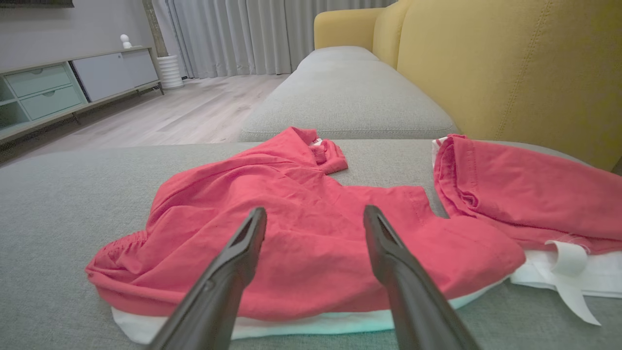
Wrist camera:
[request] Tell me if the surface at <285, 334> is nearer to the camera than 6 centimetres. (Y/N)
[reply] N
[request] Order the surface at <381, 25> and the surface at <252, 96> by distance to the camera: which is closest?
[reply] The surface at <381, 25>, I think.
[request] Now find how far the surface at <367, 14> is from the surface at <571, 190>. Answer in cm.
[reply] About 258.2 centimetres, straight-line.
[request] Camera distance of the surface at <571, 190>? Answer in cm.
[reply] I'd estimate 19.9 centimetres.
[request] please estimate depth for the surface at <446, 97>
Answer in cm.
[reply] Estimated at 67.8 centimetres.
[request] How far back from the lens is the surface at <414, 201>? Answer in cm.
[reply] I'd say 22.0 centimetres.
